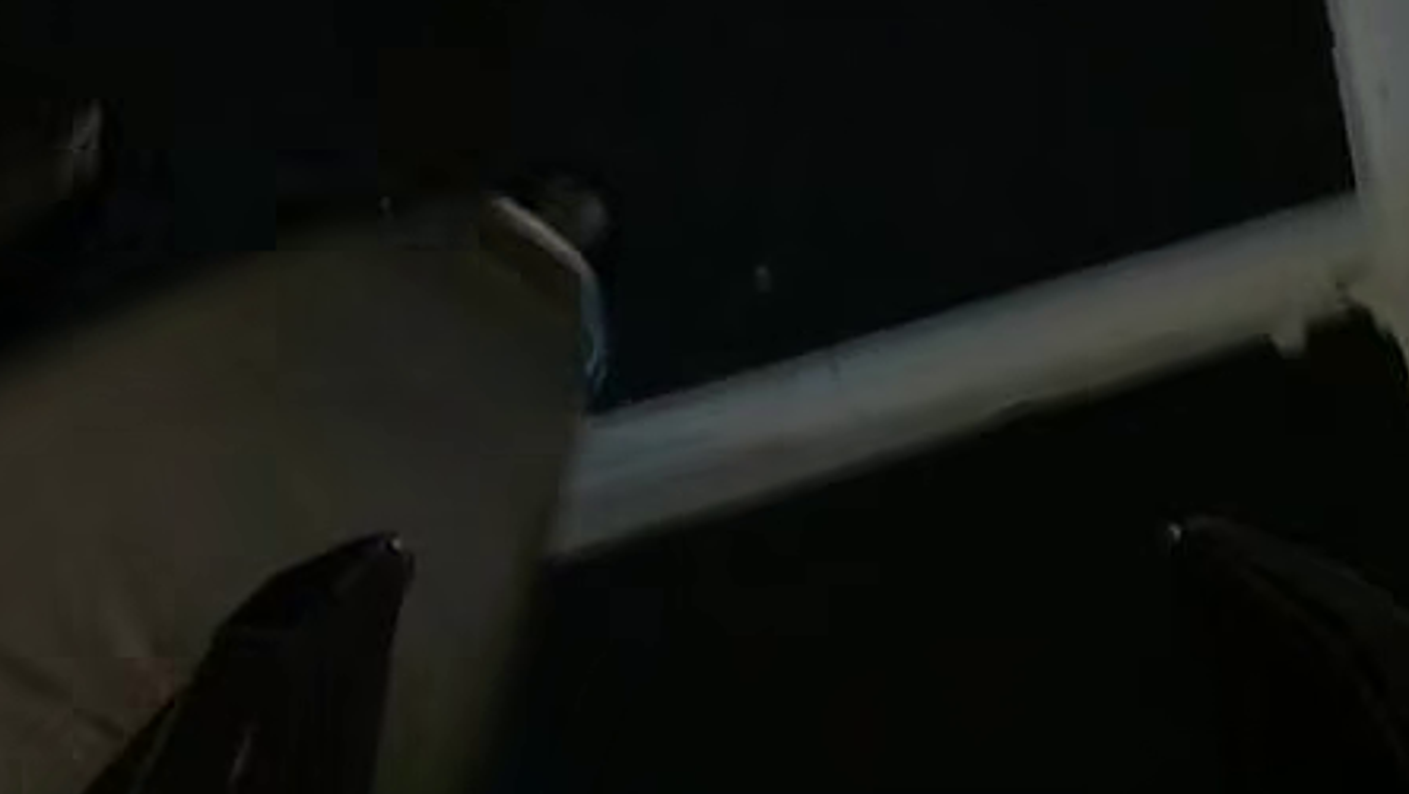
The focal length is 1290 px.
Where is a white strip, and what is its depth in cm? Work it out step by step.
Location: (671, 458)
Opposite edges: (941, 317), (973, 426)
Size in pixels = √((973 − 941)² + (426 − 317)²) = 114 px
True size ≈ 5.6 cm
Distance = focal length × true size ÷ size in pixels = 1290 × 5.6 ÷ 114 = 63.4 cm
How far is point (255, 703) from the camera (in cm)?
8.4
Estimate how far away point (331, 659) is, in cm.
9.3
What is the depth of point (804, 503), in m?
0.644
